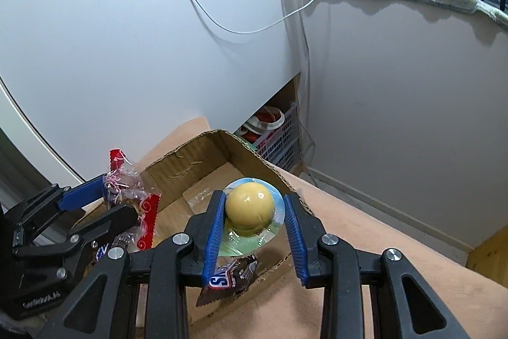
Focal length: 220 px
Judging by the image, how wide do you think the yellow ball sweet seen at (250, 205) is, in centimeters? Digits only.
2.6
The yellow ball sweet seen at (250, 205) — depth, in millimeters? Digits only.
106
